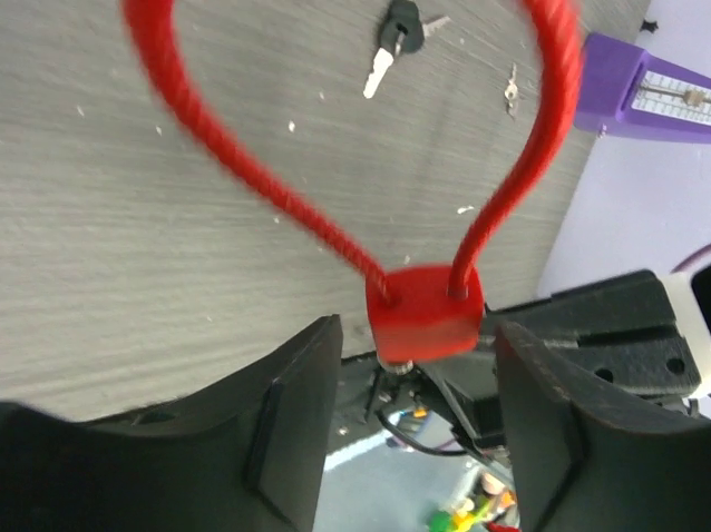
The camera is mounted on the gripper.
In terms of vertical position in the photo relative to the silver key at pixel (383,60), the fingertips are further down.
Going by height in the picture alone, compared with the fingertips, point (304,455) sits lower.
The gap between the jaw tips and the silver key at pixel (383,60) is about 0.248 m.
